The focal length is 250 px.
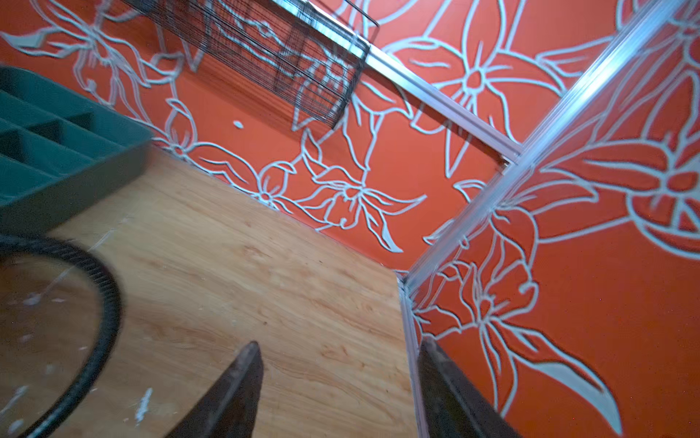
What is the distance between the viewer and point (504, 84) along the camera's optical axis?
1.551ft

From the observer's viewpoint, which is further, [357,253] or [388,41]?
[357,253]

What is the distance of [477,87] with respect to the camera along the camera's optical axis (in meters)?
0.479

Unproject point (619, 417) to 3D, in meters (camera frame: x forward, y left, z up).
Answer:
(0.263, -0.299, -0.206)

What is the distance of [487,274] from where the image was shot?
497 mm

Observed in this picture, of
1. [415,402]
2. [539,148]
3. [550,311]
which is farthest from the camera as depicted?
[539,148]

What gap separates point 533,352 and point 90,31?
0.978m

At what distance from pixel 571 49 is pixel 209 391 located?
663mm

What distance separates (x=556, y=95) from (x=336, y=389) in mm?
635

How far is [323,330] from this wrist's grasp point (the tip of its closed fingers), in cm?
37.4

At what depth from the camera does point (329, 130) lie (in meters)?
0.551

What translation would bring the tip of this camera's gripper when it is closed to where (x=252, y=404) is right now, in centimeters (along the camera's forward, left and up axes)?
(-1.0, 3.0, -1.1)

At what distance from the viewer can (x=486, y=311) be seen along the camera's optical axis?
1.521 feet

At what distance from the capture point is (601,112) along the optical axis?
0.417m

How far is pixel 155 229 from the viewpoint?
0.418 meters

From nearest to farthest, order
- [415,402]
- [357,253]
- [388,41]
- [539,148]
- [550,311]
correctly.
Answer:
[550,311] < [415,402] < [388,41] < [539,148] < [357,253]

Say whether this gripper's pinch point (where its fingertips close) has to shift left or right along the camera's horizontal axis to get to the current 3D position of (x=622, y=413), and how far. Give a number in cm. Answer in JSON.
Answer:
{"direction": "right", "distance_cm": 30.2}

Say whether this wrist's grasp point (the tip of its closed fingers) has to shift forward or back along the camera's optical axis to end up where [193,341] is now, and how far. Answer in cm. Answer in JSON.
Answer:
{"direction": "forward", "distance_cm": 23.3}

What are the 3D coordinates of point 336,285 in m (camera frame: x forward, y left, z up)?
(0.531, 0.011, -0.150)

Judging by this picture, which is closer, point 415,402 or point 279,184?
point 415,402

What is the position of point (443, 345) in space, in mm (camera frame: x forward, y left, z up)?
(523, -217, -266)

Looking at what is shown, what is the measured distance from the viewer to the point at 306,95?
0.515 m

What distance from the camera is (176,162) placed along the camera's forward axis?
0.563 meters

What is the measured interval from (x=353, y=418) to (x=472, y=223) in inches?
17.98

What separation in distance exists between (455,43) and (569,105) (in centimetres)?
24.2

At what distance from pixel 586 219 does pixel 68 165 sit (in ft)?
2.551
